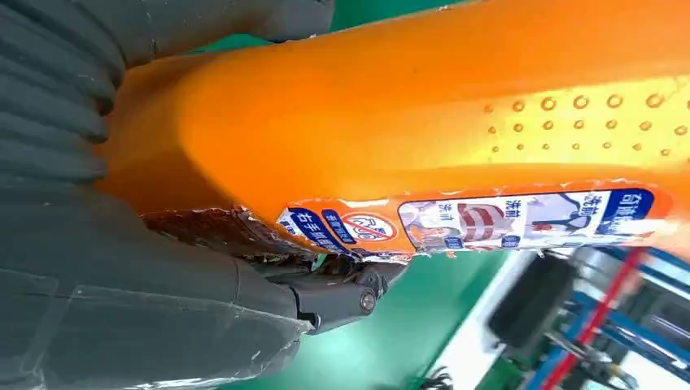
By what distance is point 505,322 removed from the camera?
91.1 cm

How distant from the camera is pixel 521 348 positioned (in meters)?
0.89

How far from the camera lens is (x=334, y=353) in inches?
17.99

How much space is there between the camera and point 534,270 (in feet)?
3.00
